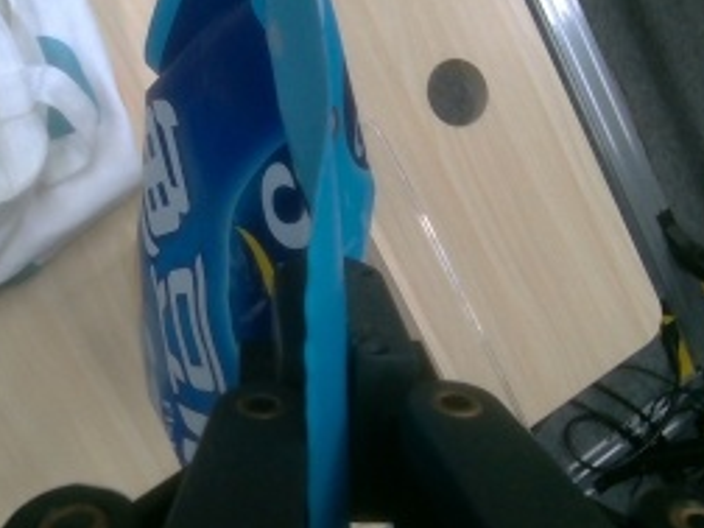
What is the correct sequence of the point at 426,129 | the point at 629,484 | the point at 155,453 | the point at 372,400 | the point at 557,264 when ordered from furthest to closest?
the point at 629,484 → the point at 557,264 → the point at 426,129 → the point at 155,453 → the point at 372,400

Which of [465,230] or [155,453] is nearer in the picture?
[155,453]

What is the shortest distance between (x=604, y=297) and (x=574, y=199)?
0.267ft

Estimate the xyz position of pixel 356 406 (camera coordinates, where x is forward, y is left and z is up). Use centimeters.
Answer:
(7.9, 0.0, -1.8)

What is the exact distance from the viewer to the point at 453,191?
0.461 meters

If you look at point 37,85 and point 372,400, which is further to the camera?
point 37,85

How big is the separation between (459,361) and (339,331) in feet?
1.308

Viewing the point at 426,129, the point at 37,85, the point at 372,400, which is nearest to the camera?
the point at 372,400

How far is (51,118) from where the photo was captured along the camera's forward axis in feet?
1.049

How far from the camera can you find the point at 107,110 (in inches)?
13.48

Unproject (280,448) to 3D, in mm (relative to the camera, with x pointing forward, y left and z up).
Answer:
(64, 8, -20)

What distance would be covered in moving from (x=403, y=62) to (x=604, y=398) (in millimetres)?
1004

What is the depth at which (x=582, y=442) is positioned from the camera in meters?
1.231

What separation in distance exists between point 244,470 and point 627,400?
133.5 centimetres

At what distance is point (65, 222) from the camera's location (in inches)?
13.39

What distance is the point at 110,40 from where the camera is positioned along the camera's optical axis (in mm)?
369

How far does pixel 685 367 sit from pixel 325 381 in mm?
1419

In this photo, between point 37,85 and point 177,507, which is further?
point 37,85

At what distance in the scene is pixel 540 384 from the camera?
0.491m

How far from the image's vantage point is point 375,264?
0.443m

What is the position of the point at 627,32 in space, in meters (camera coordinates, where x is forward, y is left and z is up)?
(1.262, -0.527, 0.451)

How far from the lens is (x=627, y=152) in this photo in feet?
4.069

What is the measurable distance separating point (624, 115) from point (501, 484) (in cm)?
130.4
